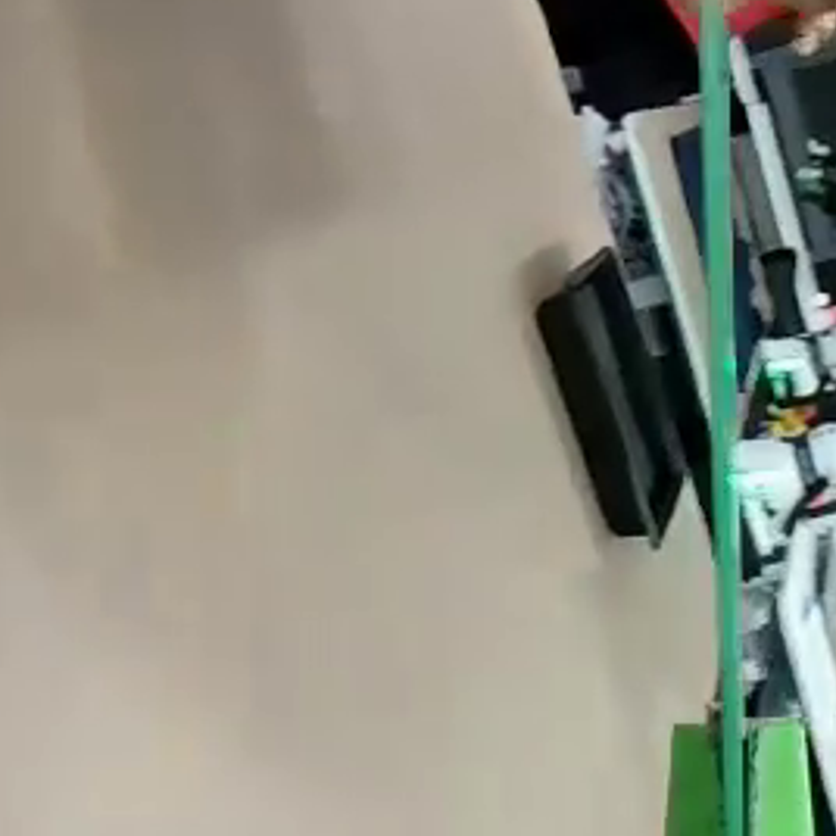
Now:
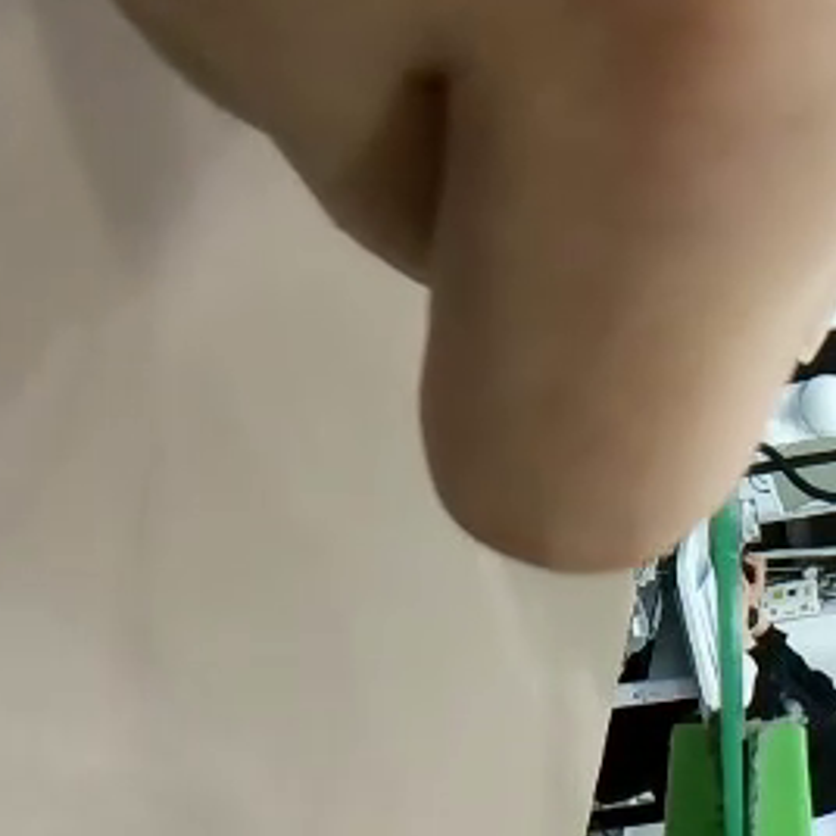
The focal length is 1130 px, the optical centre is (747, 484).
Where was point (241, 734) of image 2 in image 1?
[311, 741]
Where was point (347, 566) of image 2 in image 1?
[416, 588]
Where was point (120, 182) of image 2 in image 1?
[173, 237]
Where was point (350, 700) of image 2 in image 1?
[422, 714]
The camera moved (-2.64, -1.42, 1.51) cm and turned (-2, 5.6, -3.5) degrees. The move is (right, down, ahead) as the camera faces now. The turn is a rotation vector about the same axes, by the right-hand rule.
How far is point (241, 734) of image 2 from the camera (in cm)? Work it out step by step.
Same point in image 1: (311, 741)
Lens distortion: too large to triangulate
Depth ≈ 32.4 cm
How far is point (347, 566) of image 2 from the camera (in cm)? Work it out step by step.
Same point in image 1: (416, 588)
Lens distortion: too large to triangulate
Depth ≈ 42.8 cm
